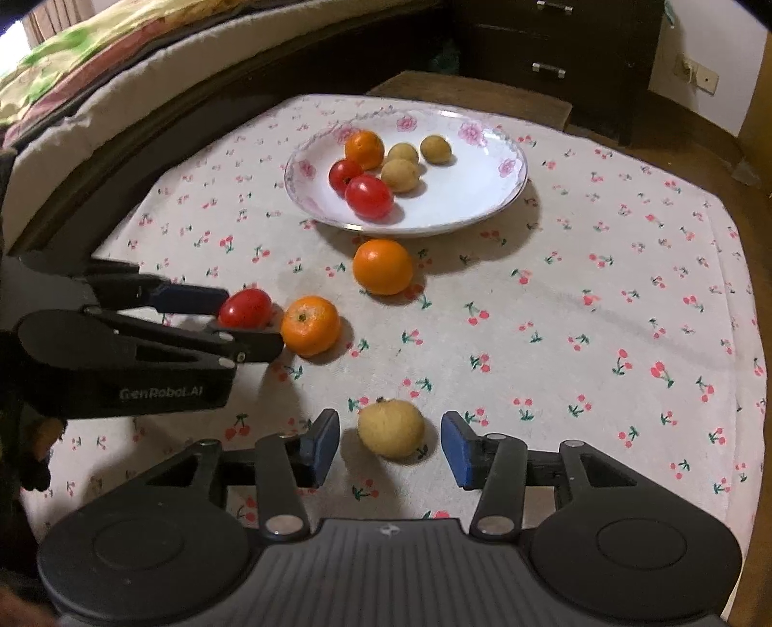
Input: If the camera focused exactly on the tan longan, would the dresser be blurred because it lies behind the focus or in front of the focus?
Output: Behind the focus.
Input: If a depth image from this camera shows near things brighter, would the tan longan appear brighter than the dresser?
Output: Yes.
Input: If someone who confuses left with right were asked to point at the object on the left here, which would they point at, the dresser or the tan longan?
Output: The dresser.
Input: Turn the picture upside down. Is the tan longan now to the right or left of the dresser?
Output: Right.
